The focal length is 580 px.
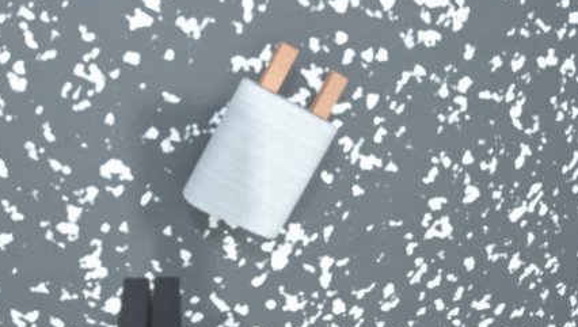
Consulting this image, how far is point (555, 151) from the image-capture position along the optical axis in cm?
26.7

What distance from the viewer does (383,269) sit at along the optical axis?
0.26 m

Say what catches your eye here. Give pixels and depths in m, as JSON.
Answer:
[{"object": "charger", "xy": [263, 151], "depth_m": 0.199}]

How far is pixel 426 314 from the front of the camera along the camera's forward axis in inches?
10.75

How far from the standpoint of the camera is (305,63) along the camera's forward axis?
0.21 meters

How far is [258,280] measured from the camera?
0.777 feet

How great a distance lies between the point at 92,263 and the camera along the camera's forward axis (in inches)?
8.35

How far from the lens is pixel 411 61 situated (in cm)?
22.7
